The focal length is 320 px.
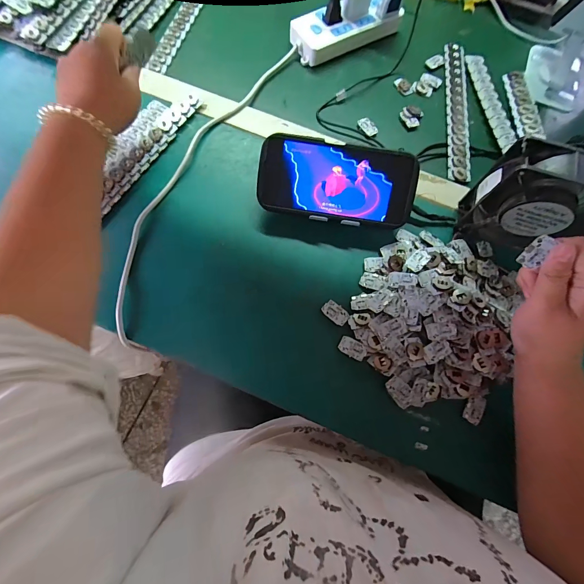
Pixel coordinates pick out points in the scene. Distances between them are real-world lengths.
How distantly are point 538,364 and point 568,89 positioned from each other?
0.50 m

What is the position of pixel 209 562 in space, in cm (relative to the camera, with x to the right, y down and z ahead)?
(-4.2, 13.7, 16.3)

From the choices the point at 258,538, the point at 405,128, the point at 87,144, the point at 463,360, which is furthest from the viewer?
the point at 405,128

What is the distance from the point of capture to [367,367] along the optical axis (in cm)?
34.8

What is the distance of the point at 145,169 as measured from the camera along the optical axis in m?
0.40

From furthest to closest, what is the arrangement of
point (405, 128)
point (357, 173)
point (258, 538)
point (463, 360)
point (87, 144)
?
point (405, 128) > point (357, 173) > point (463, 360) > point (87, 144) > point (258, 538)

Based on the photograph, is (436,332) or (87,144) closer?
(87,144)

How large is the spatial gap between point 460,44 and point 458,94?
0.11 metres

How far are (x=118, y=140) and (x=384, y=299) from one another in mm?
387

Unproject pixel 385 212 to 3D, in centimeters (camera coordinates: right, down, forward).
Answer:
(10.7, -9.1, 36.9)

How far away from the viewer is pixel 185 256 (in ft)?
1.27

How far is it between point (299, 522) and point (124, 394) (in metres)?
0.99

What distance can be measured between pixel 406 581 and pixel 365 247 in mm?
299

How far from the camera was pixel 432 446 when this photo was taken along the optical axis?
32.9 cm

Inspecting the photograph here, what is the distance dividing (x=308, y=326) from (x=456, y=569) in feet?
0.75

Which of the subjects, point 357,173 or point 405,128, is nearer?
point 357,173

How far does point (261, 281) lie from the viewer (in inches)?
15.00

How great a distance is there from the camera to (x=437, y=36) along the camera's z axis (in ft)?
1.71

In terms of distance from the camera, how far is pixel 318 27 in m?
0.47

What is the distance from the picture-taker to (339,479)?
0.27 meters

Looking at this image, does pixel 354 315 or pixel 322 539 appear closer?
pixel 322 539

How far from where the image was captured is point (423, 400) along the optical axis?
331 millimetres

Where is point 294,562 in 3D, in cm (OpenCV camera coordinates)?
(0.1, 14.8, 17.6)
